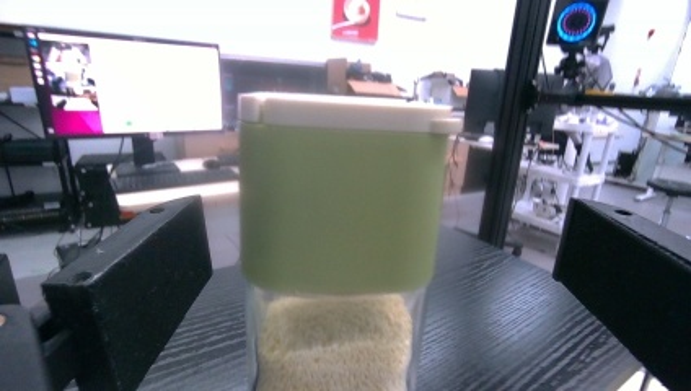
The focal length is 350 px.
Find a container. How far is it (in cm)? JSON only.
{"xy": [341, 153], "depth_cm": 8.8}
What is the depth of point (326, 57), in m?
2.92
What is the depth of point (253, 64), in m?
1.52
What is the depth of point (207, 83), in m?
1.42
